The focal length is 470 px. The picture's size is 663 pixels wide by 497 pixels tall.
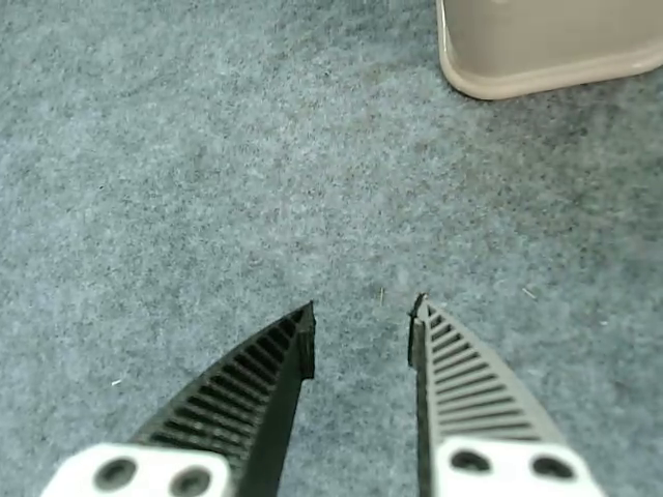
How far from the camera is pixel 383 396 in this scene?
139mm

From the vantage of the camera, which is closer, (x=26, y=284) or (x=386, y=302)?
(x=386, y=302)

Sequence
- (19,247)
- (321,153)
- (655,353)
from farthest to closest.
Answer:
1. (19,247)
2. (321,153)
3. (655,353)

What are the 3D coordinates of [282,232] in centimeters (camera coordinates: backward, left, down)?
(-16.2, 1.7, -0.6)

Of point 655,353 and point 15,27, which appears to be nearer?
point 655,353

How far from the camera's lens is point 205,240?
0.171m

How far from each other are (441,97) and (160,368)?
0.440 feet

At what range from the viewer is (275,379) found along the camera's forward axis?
101 millimetres

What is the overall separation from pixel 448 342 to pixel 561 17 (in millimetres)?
85

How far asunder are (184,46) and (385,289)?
0.133 m

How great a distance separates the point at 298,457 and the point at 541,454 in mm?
87

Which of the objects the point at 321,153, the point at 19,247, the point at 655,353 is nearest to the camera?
the point at 655,353

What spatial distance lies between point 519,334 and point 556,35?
0.263 ft

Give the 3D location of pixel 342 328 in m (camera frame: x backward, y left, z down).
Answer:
(-0.147, -0.004, 0.025)

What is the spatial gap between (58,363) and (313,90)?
143 millimetres

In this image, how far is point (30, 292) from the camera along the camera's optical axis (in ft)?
0.641

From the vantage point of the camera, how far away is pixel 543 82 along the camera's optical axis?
5.45 inches

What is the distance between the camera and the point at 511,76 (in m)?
0.139

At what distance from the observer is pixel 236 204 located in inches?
6.69

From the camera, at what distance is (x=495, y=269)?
0.136 meters

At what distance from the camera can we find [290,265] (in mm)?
158

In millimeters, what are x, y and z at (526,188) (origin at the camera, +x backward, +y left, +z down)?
(-138, -58, -18)
